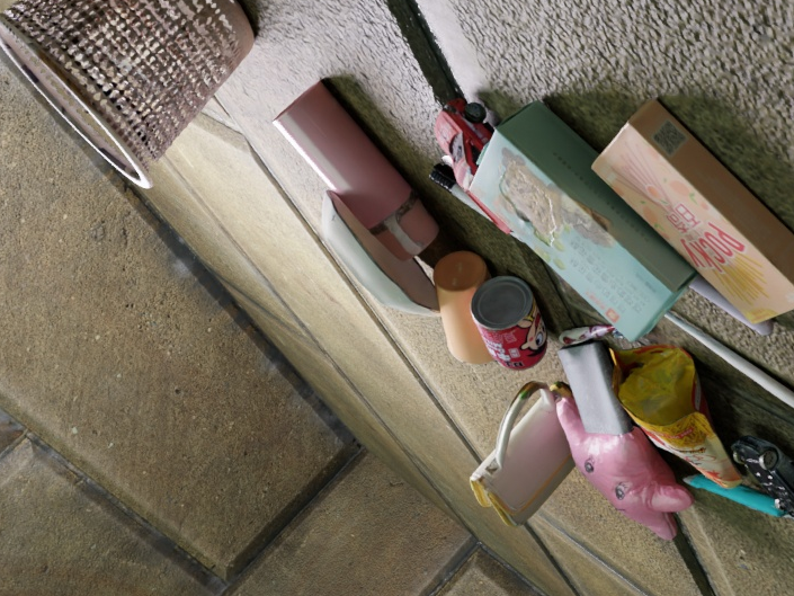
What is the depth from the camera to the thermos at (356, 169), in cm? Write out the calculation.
Opposite edges: (296, 100), (423, 252)
True span across the line of sight ≈ 20.4 cm
Span in the image = sqrt((423 - 296)^2 + (252 - 100)^2) = 198 px
Focal length ≈ 1030 px
Depth = focal length * true span / span in the image = 1030 * 20.4 / 198 = 106.1 cm
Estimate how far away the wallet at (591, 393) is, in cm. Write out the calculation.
Opposite edges: (581, 343), (609, 434)
True span across the line of sight ≈ 10.0 cm
Span in the image = sqrt((609 - 581)^2 + (434 - 343)^2) = 95 px
Depth = focal length * true span / span in the image = 1030 * 10.0 / 95 = 108.4 cm
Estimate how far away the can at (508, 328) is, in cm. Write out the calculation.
Opposite edges: (490, 278), (531, 367)
True span across the line of sight ≈ 10.3 cm
Span in the image = sqrt((531 - 490)^2 + (367 - 278)^2) = 98 px
Depth = focal length * true span / span in the image = 1030 * 10.3 / 98 = 108.3 cm
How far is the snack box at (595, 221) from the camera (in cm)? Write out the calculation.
Opposite edges: (494, 131), (671, 309)
True span across the line of sight ≈ 18.0 cm
Span in the image = sqrt((671 - 494)^2 + (309 - 131)^2) = 251 px
Depth = focal length * true span / span in the image = 1030 * 18.0 / 251 = 73.9 cm
